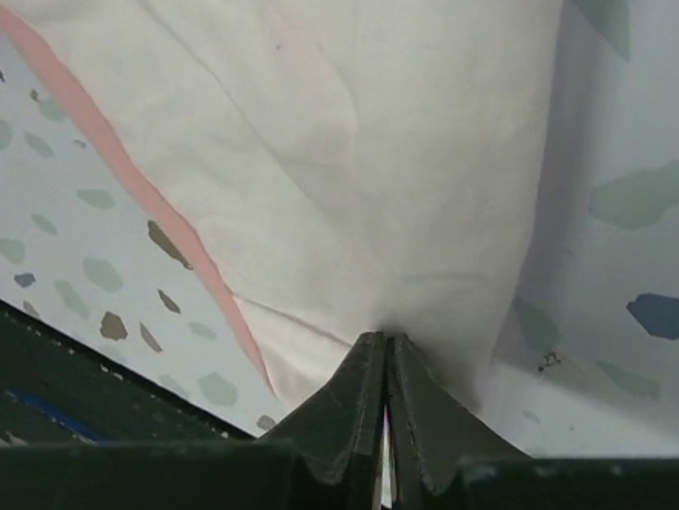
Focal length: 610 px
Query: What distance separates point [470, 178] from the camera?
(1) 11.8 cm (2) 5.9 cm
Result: 1
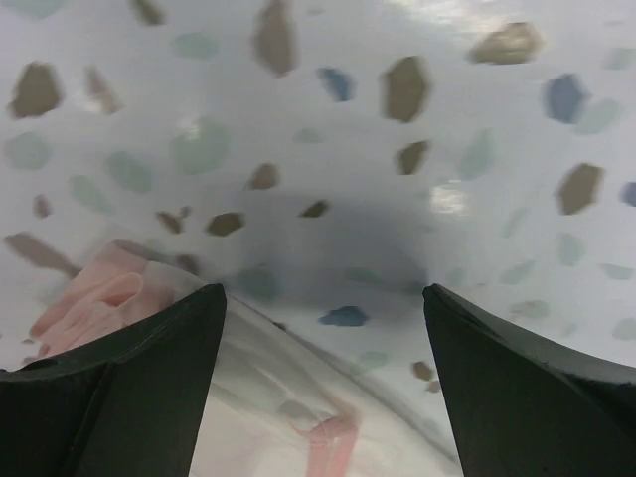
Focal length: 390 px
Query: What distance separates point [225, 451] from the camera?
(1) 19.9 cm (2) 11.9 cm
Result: 1
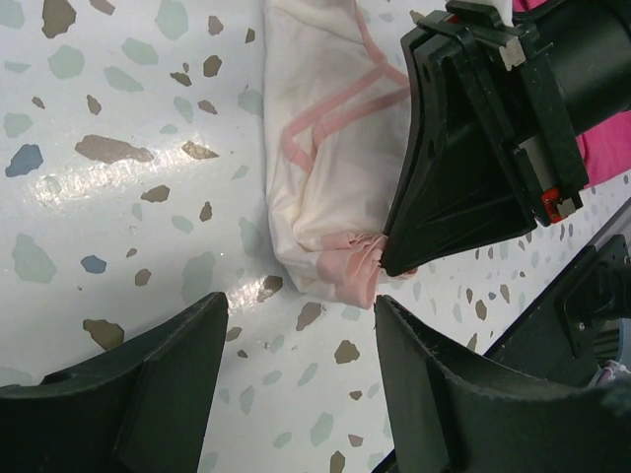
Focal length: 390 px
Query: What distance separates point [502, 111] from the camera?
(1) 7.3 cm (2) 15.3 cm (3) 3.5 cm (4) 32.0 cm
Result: 2
